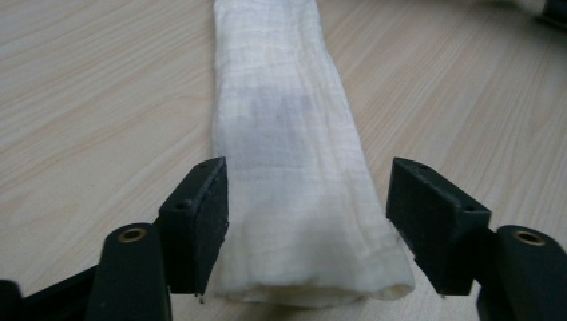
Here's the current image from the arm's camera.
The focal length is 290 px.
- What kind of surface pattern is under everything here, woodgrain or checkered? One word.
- Woodgrain
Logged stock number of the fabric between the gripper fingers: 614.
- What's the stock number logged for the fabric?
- The fabric's logged stock number is 614.
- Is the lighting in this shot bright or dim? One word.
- Dim
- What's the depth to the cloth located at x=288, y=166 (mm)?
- Estimated at 148 mm.
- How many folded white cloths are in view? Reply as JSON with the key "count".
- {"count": 1}
